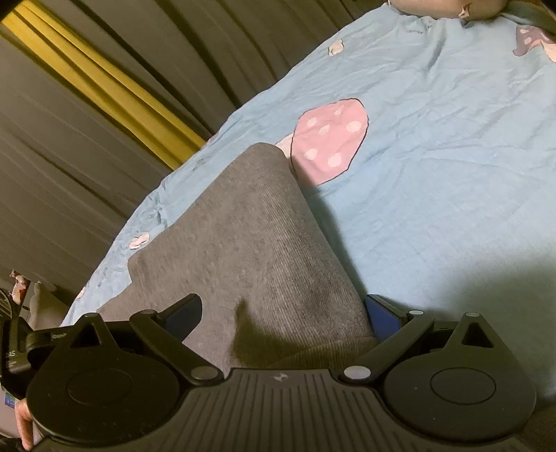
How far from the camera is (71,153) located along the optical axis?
3.193 feet

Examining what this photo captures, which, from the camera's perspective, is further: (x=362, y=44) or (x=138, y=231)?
(x=138, y=231)

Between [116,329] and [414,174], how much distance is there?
0.210 metres

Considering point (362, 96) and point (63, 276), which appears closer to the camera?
point (362, 96)

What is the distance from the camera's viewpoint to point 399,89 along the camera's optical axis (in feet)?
0.754

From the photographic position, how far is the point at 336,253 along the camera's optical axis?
196 mm

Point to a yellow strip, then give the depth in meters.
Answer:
[104,86], 0.829 meters

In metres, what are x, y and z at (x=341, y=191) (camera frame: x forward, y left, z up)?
(0.223, -0.054, 0.041)

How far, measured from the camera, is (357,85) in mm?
283

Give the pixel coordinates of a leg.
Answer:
(243, 244)

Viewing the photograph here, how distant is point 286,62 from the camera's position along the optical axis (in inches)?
41.10

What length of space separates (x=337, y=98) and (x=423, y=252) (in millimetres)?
241

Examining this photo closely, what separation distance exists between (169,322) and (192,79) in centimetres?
123.9

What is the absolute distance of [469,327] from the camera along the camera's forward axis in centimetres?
7.1

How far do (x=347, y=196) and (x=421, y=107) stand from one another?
122mm

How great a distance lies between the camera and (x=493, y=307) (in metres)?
0.103

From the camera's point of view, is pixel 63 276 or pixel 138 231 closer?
pixel 138 231

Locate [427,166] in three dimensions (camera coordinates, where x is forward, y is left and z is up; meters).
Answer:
(0.174, -0.114, 0.055)

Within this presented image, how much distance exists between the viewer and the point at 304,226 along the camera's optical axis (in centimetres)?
16.5
